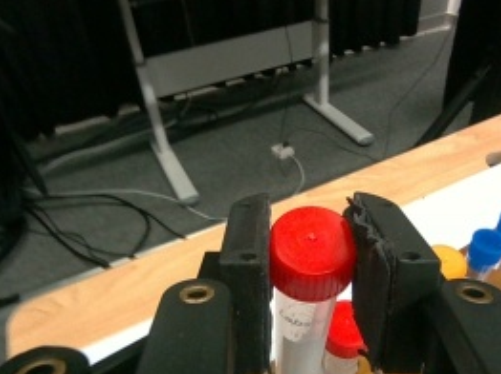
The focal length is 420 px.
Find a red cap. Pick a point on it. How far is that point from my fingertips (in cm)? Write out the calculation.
Where the fingertips would meet: pixel (309, 240), depth ≈ 11.2 cm
Red cap: pixel (312, 249), depth ≈ 9.6 cm
Ahead = object depth − fingertip depth = 9.6 − 11.2 = -1.6 cm
Right of the fingertips ≈ -0.1 cm
Down from the fingertips ≈ 0.1 cm
Distance = √(ahead² + right² + down²) = √((-1.6)² + (-0.1)² + 0.1²) = 1.6 cm
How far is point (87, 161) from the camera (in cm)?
173.6
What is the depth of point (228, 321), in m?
0.065
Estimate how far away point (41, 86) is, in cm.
180.2
